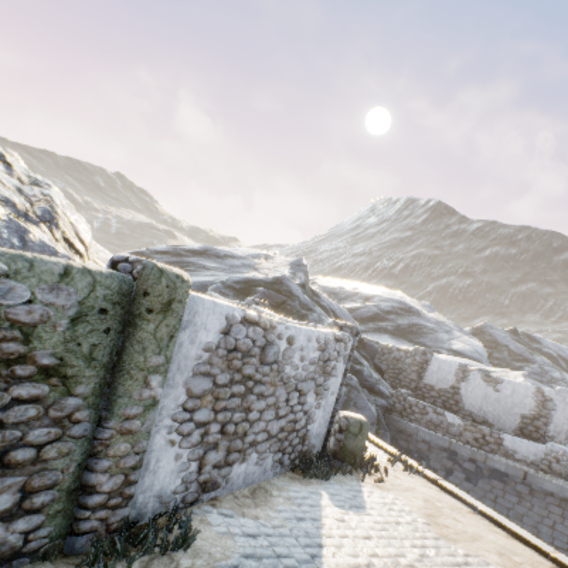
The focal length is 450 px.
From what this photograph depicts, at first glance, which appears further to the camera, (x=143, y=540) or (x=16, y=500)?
(x=143, y=540)

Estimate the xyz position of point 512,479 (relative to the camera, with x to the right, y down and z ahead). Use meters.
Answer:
(8.44, 7.25, 15.47)

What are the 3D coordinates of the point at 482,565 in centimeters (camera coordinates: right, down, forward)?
(324, 462, 670)

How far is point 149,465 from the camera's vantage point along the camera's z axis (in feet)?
18.1

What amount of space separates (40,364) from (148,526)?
270cm

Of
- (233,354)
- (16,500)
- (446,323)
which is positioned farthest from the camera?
(446,323)

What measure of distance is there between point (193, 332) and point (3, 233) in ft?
8.90

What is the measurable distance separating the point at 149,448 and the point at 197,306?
1.83m

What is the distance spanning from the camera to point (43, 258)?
13.4 feet

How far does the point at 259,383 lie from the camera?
7.26 meters

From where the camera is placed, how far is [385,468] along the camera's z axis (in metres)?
10.1

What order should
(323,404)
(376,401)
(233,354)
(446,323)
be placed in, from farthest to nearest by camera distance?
(446,323) → (376,401) → (323,404) → (233,354)

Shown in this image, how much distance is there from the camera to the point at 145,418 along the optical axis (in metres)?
5.11

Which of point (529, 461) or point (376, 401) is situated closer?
point (529, 461)

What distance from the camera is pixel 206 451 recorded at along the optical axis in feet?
21.0

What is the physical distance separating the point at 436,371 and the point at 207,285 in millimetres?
11543

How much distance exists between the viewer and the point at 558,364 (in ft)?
119

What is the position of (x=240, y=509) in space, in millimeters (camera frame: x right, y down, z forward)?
(-670, 3487, 6650)

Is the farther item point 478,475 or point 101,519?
point 478,475

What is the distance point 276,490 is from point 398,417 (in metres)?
12.6

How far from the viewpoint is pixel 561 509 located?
14224 mm

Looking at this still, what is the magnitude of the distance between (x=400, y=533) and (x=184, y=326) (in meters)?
5.16

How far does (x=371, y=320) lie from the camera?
2985 cm
